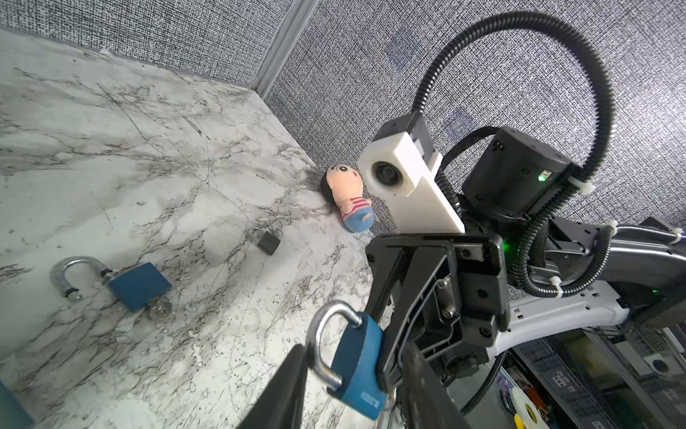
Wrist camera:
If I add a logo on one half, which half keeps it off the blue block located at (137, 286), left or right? Right.
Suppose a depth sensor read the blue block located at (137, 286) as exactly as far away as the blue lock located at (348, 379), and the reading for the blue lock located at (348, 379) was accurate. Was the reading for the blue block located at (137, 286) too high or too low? Too low.
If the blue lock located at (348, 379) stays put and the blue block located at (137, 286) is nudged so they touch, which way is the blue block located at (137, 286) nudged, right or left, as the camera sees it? Right.
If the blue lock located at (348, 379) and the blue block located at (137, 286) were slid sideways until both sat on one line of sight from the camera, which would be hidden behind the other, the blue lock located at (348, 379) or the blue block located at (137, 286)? The blue block.
